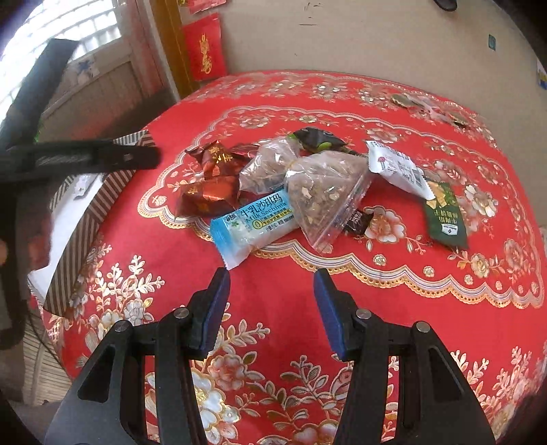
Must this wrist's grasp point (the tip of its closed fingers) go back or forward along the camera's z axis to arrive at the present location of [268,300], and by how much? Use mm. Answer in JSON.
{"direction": "forward", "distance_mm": 21}

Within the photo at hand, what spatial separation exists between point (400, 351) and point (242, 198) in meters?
0.176

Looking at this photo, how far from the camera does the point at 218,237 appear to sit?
6.67 inches

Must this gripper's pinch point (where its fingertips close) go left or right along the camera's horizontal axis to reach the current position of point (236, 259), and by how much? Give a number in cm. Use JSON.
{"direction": "left", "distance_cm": 2.8}

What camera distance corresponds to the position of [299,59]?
49.0 cm

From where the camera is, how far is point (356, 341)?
0.210ft

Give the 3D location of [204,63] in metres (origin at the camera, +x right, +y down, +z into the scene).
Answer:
(-0.241, -0.581, 0.572)

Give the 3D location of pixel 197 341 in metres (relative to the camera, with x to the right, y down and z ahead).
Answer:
(-0.027, 0.043, 0.065)

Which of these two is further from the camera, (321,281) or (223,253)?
(223,253)

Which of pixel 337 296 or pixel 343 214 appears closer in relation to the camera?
pixel 337 296

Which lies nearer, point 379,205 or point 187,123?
point 379,205

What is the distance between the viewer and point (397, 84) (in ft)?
1.354

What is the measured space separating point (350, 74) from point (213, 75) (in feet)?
1.537

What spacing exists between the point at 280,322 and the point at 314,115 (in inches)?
12.06

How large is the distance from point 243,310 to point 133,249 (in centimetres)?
14.2

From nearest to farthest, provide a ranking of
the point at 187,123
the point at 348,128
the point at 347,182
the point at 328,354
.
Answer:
the point at 328,354 → the point at 347,182 → the point at 348,128 → the point at 187,123

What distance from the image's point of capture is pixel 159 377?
1.73 inches

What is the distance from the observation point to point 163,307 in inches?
6.07

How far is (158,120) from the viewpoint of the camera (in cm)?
41.6

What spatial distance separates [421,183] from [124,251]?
0.327 meters

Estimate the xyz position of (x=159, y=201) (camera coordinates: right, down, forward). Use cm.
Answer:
(-13.8, -2.7, 23.2)

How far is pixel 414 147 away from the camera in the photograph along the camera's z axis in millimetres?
237

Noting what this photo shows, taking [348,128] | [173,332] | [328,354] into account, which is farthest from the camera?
[348,128]

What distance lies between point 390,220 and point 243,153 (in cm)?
17.9

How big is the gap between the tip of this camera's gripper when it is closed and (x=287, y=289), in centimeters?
3.0

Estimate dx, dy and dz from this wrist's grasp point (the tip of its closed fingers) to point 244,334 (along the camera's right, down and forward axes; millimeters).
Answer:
(-21, 44, 8)

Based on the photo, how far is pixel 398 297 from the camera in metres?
0.134
